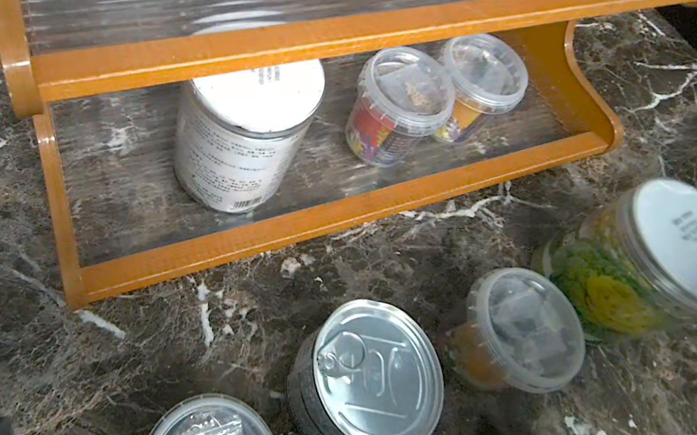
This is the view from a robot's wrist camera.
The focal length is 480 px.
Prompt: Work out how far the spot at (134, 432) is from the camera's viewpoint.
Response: Approx. 27.0 centimeters.

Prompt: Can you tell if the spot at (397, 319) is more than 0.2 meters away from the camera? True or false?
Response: True.

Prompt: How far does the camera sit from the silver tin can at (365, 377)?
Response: Approx. 27.8 centimeters.

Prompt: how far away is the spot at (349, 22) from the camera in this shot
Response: Approx. 25.0 centimeters.

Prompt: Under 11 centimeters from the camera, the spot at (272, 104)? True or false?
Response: False.

